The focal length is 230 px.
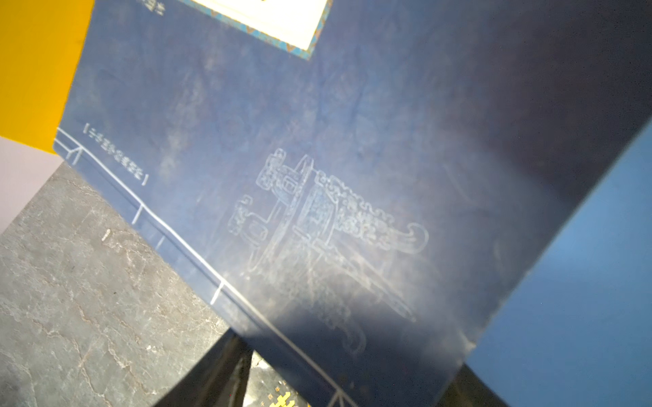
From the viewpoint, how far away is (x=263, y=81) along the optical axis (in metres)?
0.080

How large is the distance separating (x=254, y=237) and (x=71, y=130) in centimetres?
11.0

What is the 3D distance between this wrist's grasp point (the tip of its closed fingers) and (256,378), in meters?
0.160

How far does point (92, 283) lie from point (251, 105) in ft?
1.286

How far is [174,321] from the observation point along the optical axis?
0.271 metres

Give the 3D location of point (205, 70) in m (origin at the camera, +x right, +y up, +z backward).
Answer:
(-0.048, 0.046, -0.089)

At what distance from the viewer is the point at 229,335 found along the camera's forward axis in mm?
82

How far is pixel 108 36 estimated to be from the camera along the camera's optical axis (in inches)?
4.11

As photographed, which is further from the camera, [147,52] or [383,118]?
[147,52]

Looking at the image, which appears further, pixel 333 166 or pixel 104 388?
pixel 104 388

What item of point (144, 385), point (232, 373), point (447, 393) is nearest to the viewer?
point (447, 393)

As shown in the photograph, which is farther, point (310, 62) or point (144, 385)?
point (144, 385)

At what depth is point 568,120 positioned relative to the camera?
0.051 m

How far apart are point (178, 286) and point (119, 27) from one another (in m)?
0.265

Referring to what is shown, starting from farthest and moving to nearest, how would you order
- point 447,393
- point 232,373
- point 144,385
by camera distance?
1. point 144,385
2. point 232,373
3. point 447,393

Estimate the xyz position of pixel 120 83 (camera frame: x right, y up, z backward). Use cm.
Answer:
(-9.4, 4.7, -10.2)

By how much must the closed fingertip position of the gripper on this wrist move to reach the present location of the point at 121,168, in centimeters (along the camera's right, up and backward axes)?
(-8.8, 6.1, -0.3)

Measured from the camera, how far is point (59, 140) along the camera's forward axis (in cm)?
11.0

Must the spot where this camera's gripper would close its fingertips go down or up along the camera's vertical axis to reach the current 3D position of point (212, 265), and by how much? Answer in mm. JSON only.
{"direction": "up", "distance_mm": 28}

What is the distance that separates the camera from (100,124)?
4.10 inches

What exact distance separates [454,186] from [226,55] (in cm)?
8.9

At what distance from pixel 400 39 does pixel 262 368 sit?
245mm

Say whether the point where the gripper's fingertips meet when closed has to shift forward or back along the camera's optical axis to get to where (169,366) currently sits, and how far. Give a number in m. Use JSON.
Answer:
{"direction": "forward", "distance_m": 0.165}

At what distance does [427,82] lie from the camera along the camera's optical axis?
62mm

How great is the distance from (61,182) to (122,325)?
0.827 feet

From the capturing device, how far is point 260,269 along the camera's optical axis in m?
0.078

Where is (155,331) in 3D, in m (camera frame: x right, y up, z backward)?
(-0.207, -0.151, -0.272)
